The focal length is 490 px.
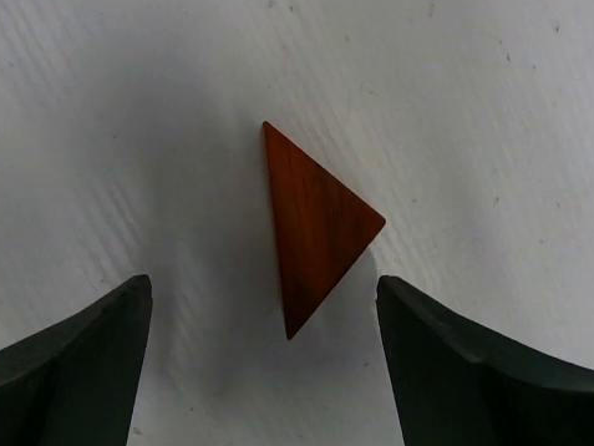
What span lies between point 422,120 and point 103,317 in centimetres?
11.1

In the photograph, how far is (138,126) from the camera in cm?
15.0

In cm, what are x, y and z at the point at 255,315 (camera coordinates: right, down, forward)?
(-1.4, 3.0, 16.1)

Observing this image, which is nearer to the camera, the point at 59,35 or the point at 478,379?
the point at 478,379

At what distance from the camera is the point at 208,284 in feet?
0.52

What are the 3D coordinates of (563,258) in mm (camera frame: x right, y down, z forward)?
(90, 12, 169)

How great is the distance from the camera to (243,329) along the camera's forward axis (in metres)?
0.16

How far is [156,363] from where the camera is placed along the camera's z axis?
160 mm

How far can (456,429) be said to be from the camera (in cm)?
9.0

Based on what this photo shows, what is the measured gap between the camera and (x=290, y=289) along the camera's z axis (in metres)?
0.16

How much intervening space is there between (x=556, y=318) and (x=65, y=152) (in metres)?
0.17

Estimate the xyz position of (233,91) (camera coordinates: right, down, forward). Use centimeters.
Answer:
(-2.0, -4.1, 15.1)

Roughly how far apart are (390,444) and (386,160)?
9.8cm

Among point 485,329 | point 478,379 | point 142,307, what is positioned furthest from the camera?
point 142,307

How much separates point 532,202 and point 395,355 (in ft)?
0.24

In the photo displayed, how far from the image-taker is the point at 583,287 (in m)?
0.17

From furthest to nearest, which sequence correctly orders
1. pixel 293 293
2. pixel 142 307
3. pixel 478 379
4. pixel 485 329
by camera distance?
pixel 293 293, pixel 142 307, pixel 485 329, pixel 478 379

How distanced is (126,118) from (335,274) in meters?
0.08

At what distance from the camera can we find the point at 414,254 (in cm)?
16.4

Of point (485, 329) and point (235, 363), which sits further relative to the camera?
point (235, 363)

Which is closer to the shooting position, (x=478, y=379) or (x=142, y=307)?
(x=478, y=379)

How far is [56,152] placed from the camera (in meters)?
0.15

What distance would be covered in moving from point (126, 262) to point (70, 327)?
5.6 centimetres
